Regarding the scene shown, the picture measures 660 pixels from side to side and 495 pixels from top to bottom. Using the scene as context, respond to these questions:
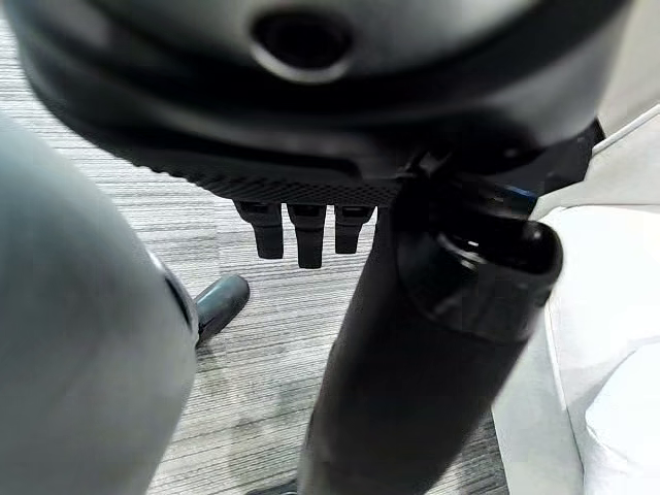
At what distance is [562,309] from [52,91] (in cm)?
41.9

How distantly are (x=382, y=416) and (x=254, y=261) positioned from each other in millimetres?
555

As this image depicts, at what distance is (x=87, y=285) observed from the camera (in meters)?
0.16

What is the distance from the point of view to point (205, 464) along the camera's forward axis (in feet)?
1.66

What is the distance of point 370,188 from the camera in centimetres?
7.2

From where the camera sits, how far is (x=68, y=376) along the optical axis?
0.485 feet

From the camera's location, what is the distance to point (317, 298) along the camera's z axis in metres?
0.62

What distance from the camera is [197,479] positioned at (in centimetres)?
50.0

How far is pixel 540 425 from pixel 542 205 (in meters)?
0.28

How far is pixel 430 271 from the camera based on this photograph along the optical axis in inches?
2.62

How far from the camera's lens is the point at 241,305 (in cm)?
57.1

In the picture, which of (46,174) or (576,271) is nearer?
(46,174)

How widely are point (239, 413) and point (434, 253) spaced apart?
1.880 feet

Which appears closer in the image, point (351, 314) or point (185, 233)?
point (351, 314)

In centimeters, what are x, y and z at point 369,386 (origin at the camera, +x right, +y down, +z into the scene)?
(0.6, 3.3, 8.1)

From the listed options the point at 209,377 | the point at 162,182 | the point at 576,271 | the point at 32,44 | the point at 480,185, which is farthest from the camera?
the point at 162,182

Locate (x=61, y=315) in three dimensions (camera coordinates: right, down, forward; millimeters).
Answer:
(-131, 26, 144)

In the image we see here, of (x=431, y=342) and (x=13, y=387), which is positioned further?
(x=13, y=387)

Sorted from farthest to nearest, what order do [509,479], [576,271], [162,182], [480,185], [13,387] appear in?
1. [162,182]
2. [509,479]
3. [576,271]
4. [13,387]
5. [480,185]

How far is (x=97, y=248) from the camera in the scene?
0.543 feet

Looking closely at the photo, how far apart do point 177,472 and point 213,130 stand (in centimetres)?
61.9

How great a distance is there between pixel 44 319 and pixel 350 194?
0.15 meters

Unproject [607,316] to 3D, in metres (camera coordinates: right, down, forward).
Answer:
(0.278, 0.060, 0.331)
